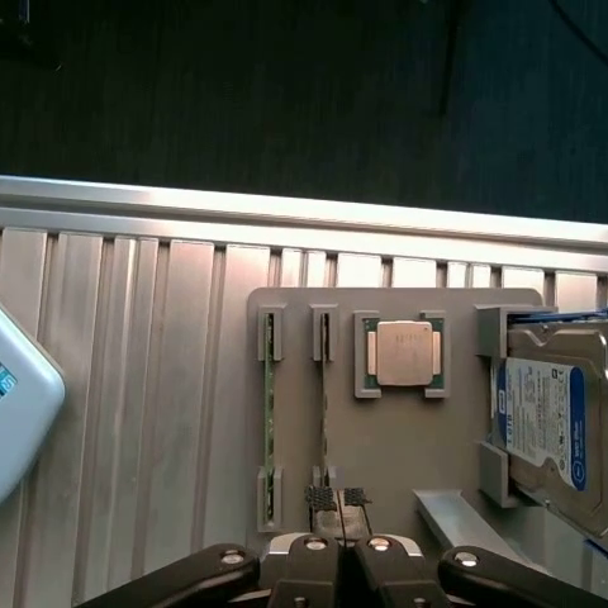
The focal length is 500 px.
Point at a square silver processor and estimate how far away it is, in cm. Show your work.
Position in the image: (405, 354)
Opposite edges: (401, 321), (401, 385)
Size in pixels = 385 - 321 = 64 px
True size ≈ 4.3 cm
Distance = focal length × true size / size in pixels = 500 × 4.3 / 64 = 33.6 cm
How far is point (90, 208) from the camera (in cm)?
35.7
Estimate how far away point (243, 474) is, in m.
0.35
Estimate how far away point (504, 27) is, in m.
1.28
